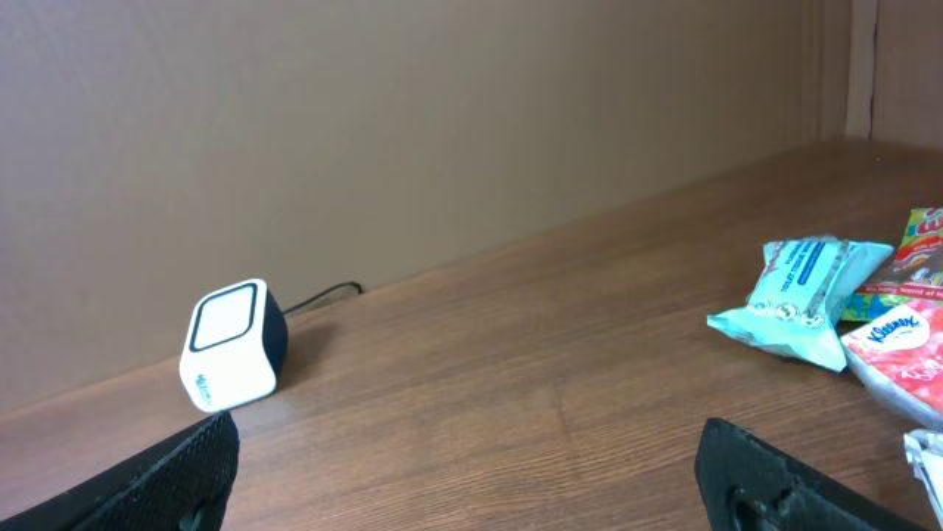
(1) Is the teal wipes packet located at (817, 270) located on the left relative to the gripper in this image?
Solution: no
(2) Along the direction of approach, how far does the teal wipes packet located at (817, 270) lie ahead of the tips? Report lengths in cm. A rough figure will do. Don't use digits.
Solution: twenty-three centimetres
